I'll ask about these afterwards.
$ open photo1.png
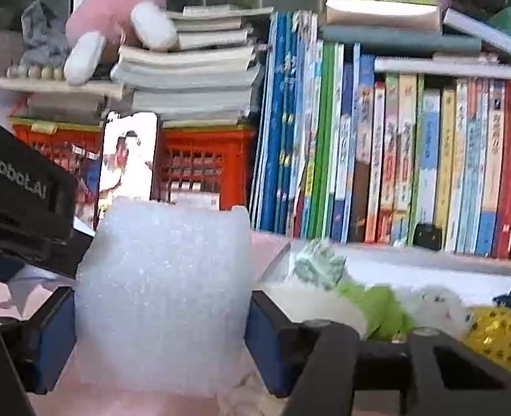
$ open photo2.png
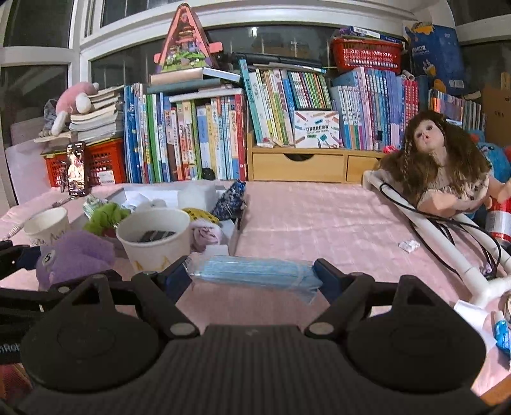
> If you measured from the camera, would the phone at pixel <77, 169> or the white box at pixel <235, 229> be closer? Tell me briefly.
the white box
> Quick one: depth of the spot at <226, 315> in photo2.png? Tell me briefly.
21.8 centimeters.
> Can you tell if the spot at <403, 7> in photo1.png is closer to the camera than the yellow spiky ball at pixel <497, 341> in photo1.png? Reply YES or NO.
NO
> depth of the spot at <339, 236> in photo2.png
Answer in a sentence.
That's 34.7 centimeters.
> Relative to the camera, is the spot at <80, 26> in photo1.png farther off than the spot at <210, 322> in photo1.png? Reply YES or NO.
YES
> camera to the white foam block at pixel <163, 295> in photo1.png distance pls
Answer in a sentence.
It's about 12.7 centimeters away.
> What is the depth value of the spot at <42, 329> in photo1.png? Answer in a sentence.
I'd estimate 9.6 centimeters.
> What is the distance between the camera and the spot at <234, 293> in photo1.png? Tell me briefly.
13.1 centimeters.
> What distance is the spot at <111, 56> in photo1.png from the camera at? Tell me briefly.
63.0 centimeters, roughly.
